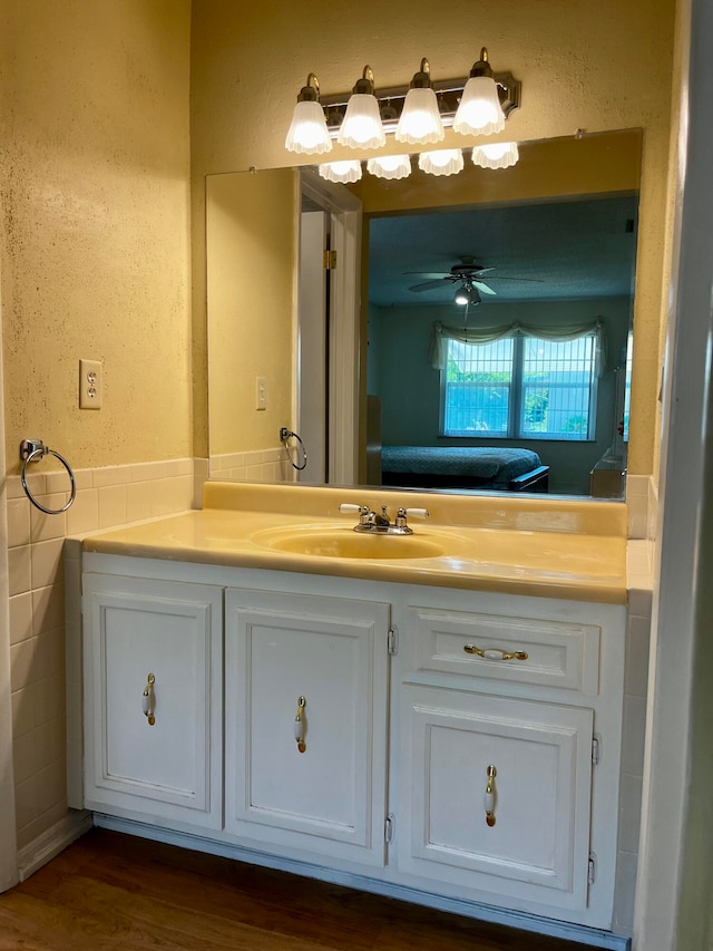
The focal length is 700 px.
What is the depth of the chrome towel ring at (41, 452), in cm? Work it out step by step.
Edge pixels: (41, 440), (41, 513)
Real size ≈ 16.3 cm
Size in the image = 513 - 440 = 73 px
Depth = focal length × real size / size in the image = 700 × 16.3 / 73 = 156.3 cm
